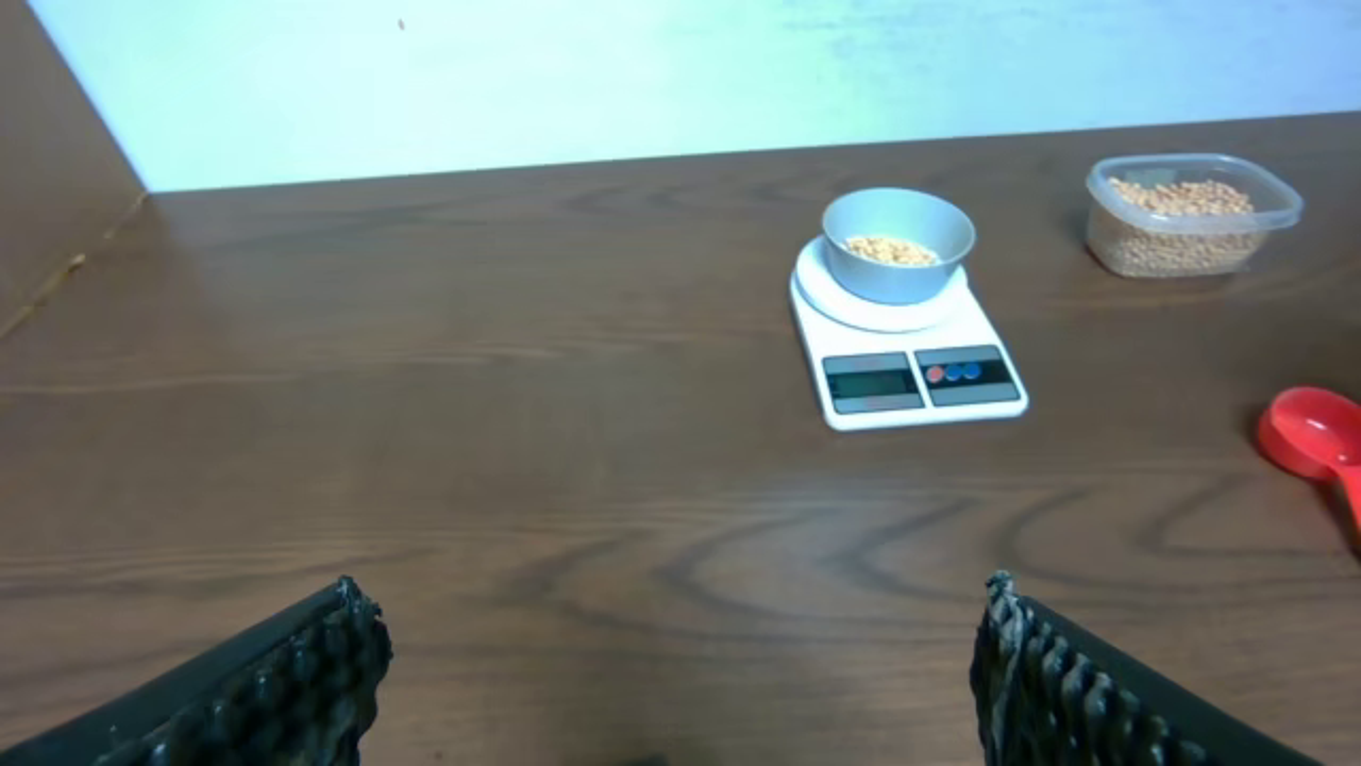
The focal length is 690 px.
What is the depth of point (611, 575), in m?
0.44
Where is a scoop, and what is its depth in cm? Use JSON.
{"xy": [1311, 418], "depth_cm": 48.2}
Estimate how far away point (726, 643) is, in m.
0.40
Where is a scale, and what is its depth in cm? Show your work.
Pixel: (909, 362)
Endpoints: (803, 336), (988, 321)
Size in the image = √((988 - 803)² + (336 - 321)²) = 186 px
Physical size ≈ 15.2 cm
Distance from the camera = focal length × physical size / size in the image = 690 × 15.2 / 186 = 56.4 cm
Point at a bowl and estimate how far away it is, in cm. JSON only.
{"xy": [900, 213], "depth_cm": 60.6}
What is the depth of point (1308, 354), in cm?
55.9
